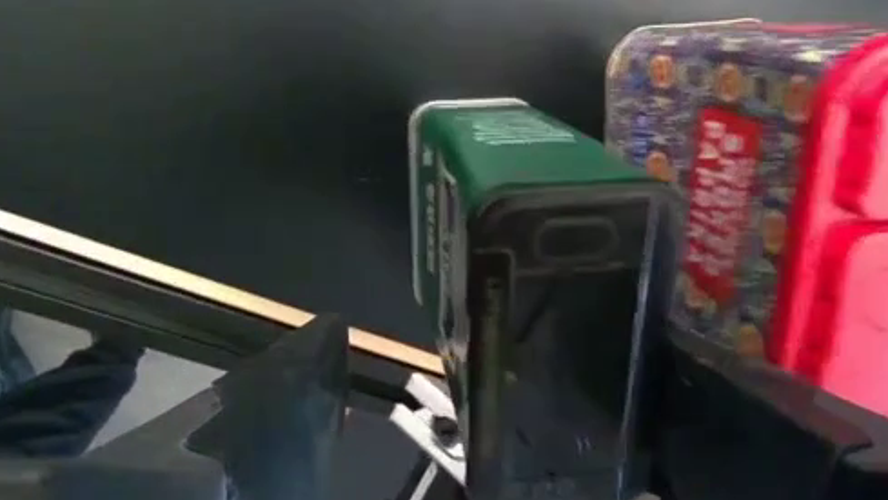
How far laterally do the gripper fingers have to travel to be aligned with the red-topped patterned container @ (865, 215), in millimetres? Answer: right 58 mm
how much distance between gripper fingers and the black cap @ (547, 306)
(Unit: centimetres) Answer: about 2.3 cm
